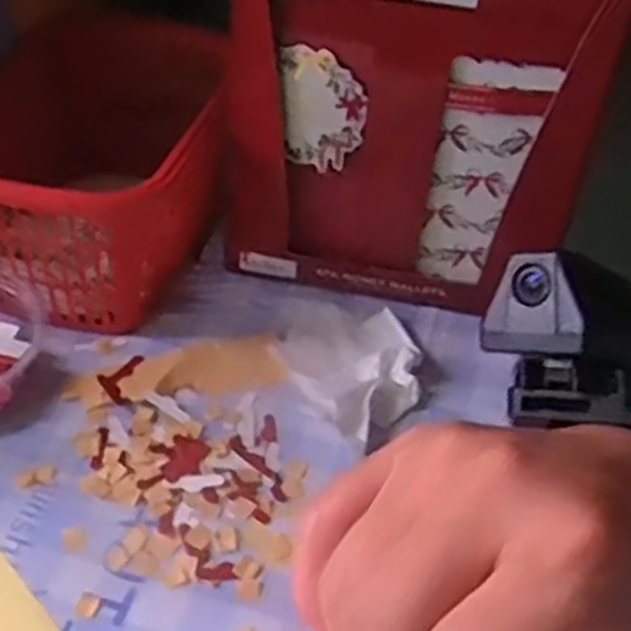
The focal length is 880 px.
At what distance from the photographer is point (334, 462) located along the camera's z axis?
1.471ft

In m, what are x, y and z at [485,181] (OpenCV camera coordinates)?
(0.094, -0.075, 0.492)

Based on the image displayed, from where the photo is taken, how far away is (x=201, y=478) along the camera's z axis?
43.5cm

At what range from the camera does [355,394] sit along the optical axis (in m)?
0.477

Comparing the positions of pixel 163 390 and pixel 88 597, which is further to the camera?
pixel 163 390

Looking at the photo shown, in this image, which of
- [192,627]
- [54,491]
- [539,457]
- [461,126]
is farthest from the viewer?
[461,126]

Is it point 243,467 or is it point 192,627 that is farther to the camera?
point 243,467

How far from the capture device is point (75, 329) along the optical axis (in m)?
0.512

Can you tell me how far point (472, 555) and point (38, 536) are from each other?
278 millimetres

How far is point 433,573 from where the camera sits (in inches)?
7.47

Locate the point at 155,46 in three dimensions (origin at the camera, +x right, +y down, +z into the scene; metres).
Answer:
(-0.108, -0.182, 0.583)

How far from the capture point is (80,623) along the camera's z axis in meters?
0.381

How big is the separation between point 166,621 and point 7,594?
0.070 m

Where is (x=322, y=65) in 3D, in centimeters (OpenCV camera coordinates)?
(0.4, -13.3, 46.3)

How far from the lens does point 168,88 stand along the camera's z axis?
0.603 metres

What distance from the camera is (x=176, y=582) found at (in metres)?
0.399

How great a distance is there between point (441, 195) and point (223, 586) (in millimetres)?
244

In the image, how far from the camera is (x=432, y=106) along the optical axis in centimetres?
47.1

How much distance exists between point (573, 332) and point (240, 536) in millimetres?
229

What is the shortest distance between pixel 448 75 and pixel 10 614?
1.086 feet

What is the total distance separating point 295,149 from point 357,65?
6.2 centimetres

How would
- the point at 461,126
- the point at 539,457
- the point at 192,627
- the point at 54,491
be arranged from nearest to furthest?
the point at 539,457, the point at 192,627, the point at 54,491, the point at 461,126

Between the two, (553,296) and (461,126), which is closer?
(553,296)
